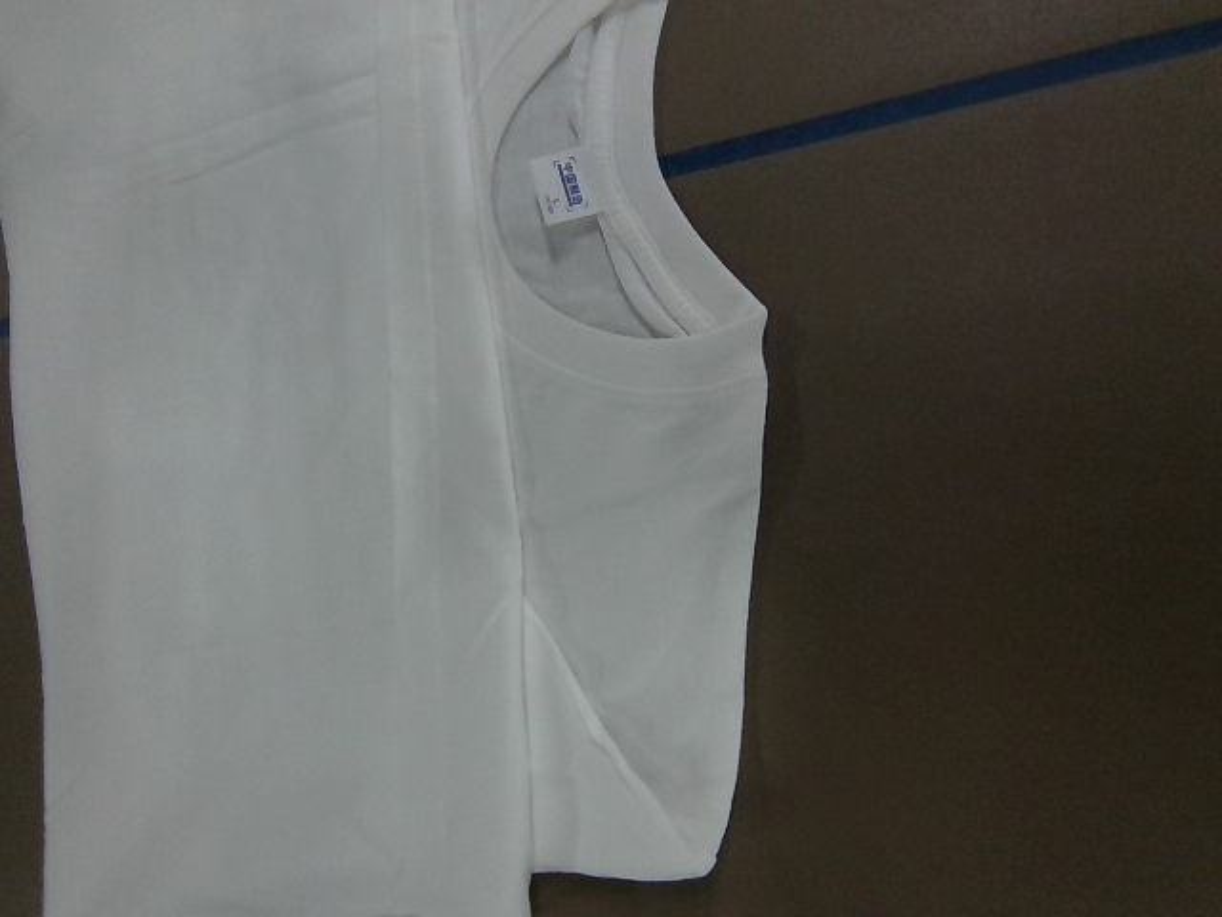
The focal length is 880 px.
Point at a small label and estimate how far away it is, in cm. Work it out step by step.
Pixel: (562, 182)
Opposite edges: (555, 155), (573, 218)
Span in the image = sqrt((573 - 555)^2 + (218 - 155)^2) = 66 px
Actual span ≈ 2.9 cm
Depth = focal length * actual span / span in the image = 880 * 2.9 / 66 = 38.7 cm
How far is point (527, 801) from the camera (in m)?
0.340
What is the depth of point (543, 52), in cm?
37.7
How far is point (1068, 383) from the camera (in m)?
0.303
